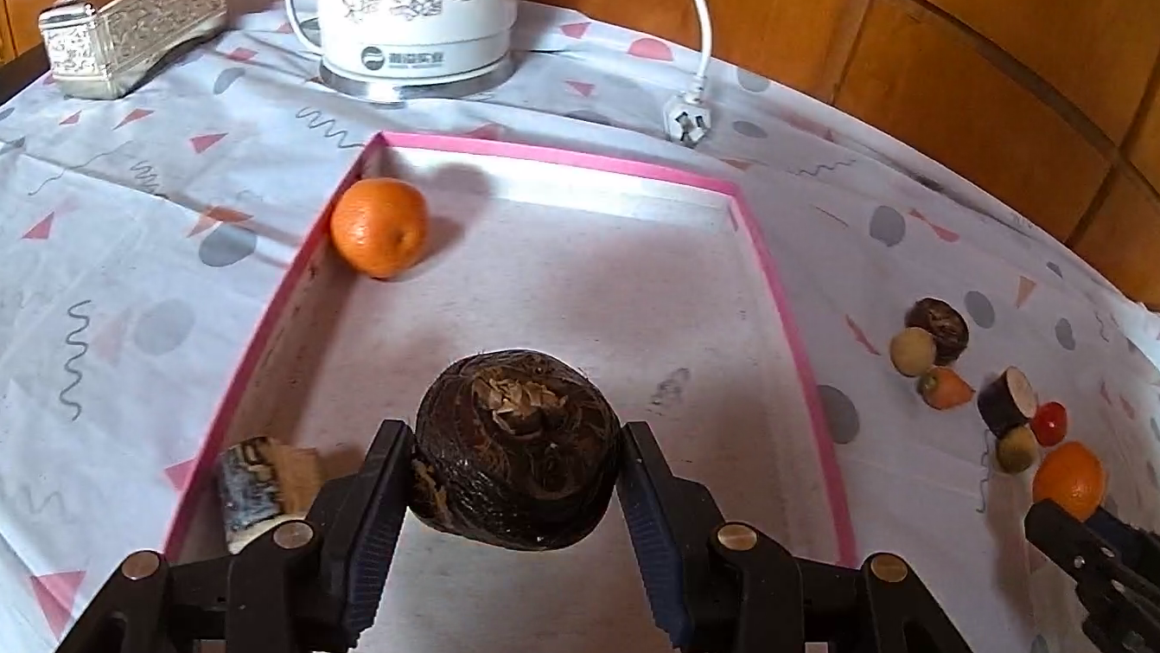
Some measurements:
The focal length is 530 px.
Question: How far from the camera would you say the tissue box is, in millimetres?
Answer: about 302 mm

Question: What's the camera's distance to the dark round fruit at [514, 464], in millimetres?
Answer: about 98 mm

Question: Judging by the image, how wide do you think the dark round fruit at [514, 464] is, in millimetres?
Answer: about 41 mm

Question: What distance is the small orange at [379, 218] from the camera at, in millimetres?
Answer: about 196 mm

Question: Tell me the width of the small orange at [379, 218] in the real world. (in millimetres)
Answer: about 38 mm

